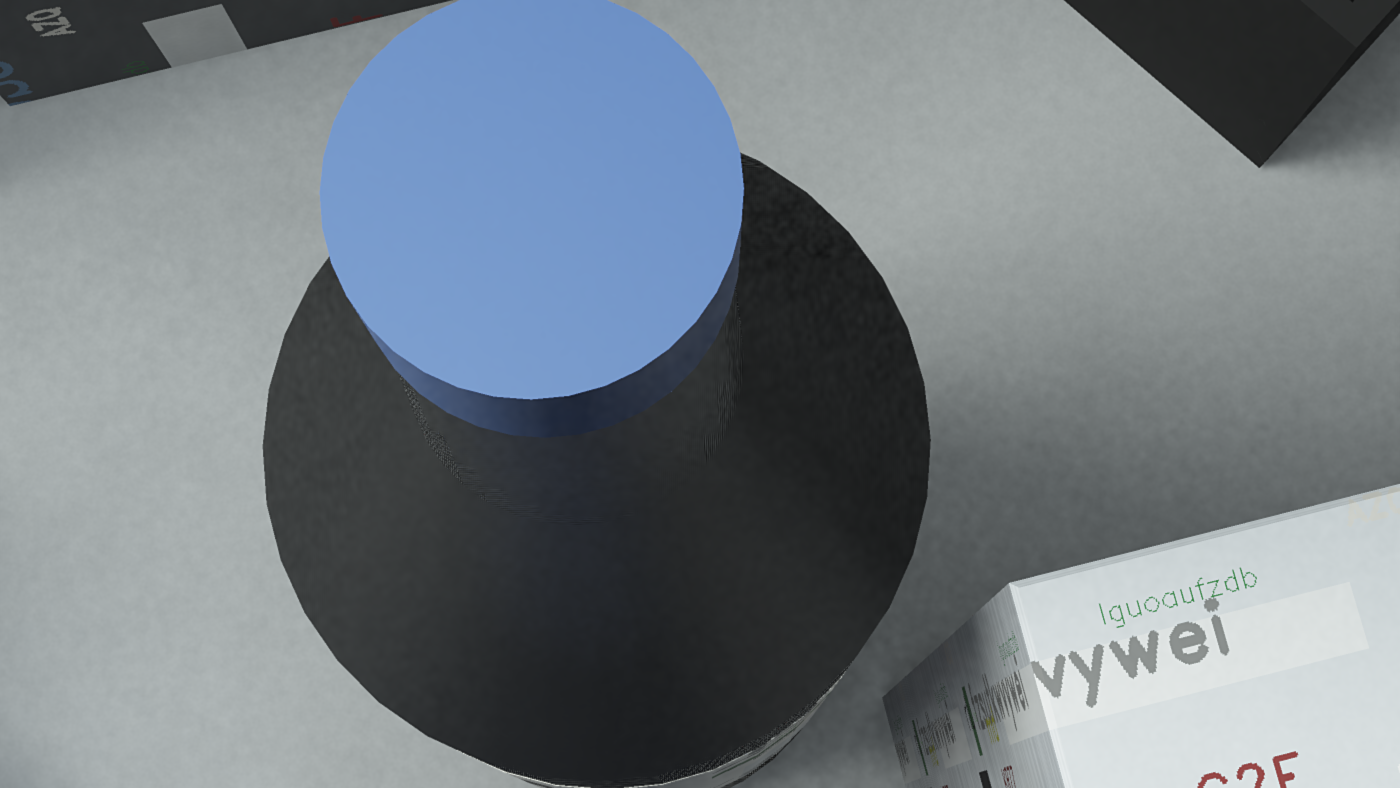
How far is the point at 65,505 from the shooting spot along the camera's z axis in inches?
19.13

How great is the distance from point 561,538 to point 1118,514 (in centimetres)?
25.4

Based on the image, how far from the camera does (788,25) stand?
50.2 centimetres

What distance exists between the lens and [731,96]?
49.9cm

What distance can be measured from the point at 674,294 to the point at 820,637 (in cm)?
10.8

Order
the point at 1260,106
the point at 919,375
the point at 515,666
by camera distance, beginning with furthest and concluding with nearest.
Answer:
1. the point at 1260,106
2. the point at 919,375
3. the point at 515,666

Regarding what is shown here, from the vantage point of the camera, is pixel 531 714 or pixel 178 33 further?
pixel 178 33

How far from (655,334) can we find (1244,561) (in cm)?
11.5

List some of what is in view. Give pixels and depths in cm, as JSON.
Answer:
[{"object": "bottle", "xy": [586, 410], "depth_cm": 19.1}]

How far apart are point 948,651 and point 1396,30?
207mm

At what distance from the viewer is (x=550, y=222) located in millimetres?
186

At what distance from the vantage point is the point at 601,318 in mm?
185

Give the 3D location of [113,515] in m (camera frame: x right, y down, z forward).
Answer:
(-0.108, 0.022, 0.486)

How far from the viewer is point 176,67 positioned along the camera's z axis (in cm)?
50.0

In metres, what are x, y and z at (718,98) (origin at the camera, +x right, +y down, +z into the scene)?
(0.001, -0.021, 0.187)

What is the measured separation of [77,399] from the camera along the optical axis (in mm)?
489

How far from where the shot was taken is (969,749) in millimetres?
357

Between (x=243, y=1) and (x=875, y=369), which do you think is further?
(x=243, y=1)
